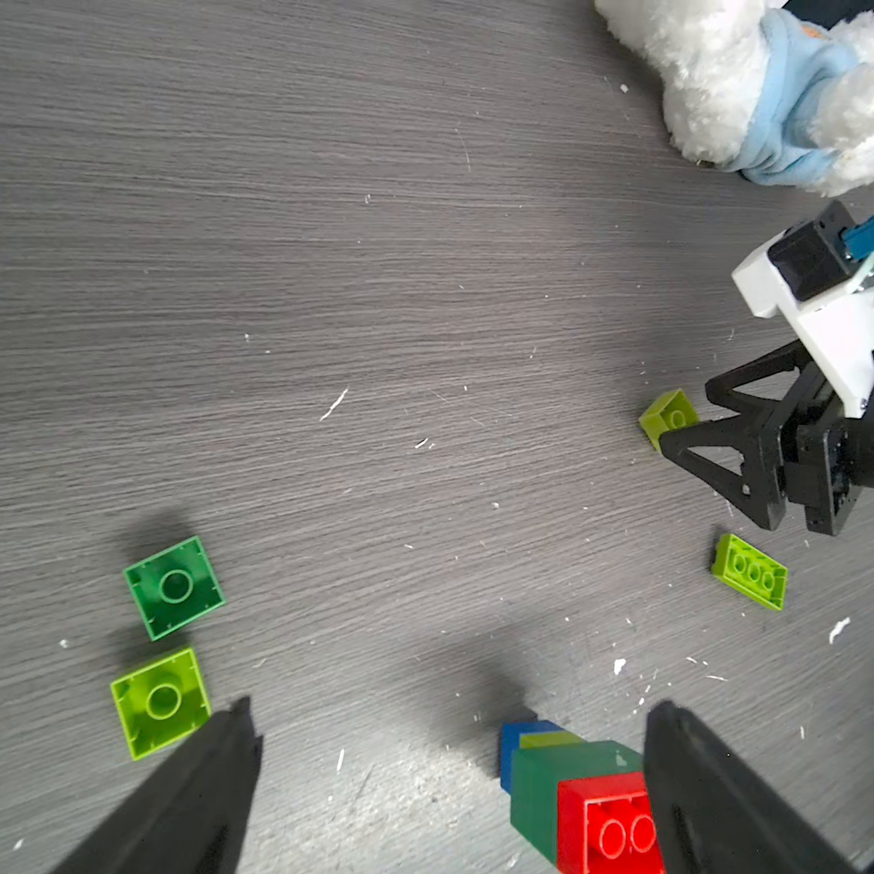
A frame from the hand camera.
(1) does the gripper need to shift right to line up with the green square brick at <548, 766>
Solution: Yes.
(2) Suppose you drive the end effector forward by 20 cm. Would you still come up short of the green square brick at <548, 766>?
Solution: No.
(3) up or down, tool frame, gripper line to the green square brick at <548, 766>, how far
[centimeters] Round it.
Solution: 14 cm down.
